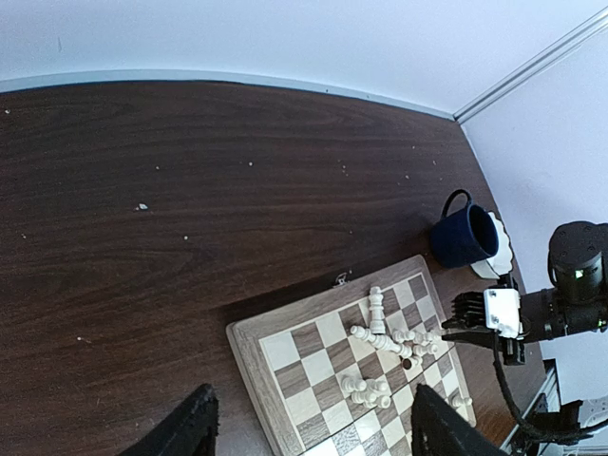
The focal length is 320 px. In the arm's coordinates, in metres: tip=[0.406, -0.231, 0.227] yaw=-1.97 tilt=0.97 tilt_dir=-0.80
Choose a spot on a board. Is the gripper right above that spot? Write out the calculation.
Board: at (294, 351)
Spot straight below the gripper: (199, 380)
Error right in the image ~ 0.086 m
Error up in the image ~ 0.036 m
Image right, in the arm's axes = (cos(yaw), sin(yaw)) = (cos(-1.97), sin(-1.97)) = (-0.389, -0.921)
Image up, in the arm's axes = (-sin(yaw), cos(yaw)) = (0.921, -0.389)
Move = error right * image right + error up * image up = 0.086 * (-0.389, -0.921) + 0.036 * (0.921, -0.389) = (0.000, -0.093) m
Goal = tip + move = (0.406, -0.231) + (0.000, -0.093) = (0.406, -0.324) m
Length of the move = sqrt(0.000**2 + (-0.093)**2) = 0.093 m
Lined up (within 0.02 m)? 0.093 >= 0.02, so no
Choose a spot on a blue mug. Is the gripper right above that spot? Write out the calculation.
Blue mug: at (465, 237)
Spot straight below the gripper: (199, 380)
Error right in the image ~ 0.331 m
Error up in the image ~ 0.195 m
Image right, in the arm's axes = (cos(yaw), sin(yaw)) = (cos(-1.97), sin(-1.97)) = (-0.389, -0.921)
Image up, in the arm's axes = (-sin(yaw), cos(yaw)) = (0.921, -0.389)
Move = error right * image right + error up * image up = 0.331 * (-0.389, -0.921) + 0.195 * (0.921, -0.389) = (0.051, -0.381) m
Goal = tip + move = (0.406, -0.231) + (0.051, -0.381) = (0.457, -0.612) m
Length of the move = sqrt(0.051**2 + (-0.381)**2) = 0.384 m
Lined up (within 0.02 m)? 0.384 >= 0.02, so no
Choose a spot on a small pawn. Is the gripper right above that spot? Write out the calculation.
Small pawn: at (349, 384)
Spot straight below the gripper: (199, 380)
Error right in the image ~ 0.149 m
Error up in the image ~ 0.002 m
Image right, in the arm's axes = (cos(yaw), sin(yaw)) = (cos(-1.97), sin(-1.97)) = (-0.389, -0.921)
Image up, in the arm's axes = (-sin(yaw), cos(yaw)) = (0.921, -0.389)
Move = error right * image right + error up * image up = 0.149 * (-0.389, -0.921) + 0.002 * (0.921, -0.389) = (-0.056, -0.138) m
Goal = tip + move = (0.406, -0.231) + (-0.056, -0.138) = (0.350, -0.369) m
Length of the move = sqrt((-0.056)**2 + (-0.138)**2) = 0.149 m
Lined up (within 0.02 m)? 0.149 >= 0.02, so no
